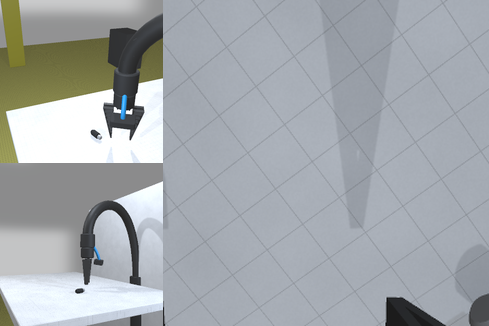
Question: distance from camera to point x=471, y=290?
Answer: The camera's distance to point x=471, y=290 comes out to 131 mm.

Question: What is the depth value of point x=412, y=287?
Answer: The distance from the camera to point x=412, y=287 is 128 mm.

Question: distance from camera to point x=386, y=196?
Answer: Along the camera's viewing axis, point x=386, y=196 is 123 mm out.

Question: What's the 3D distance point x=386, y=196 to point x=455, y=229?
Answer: A string stretched from point x=386, y=196 to point x=455, y=229 would measure 25 mm.

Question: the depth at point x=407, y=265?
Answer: In camera coordinates, point x=407, y=265 has a depth of 127 mm.

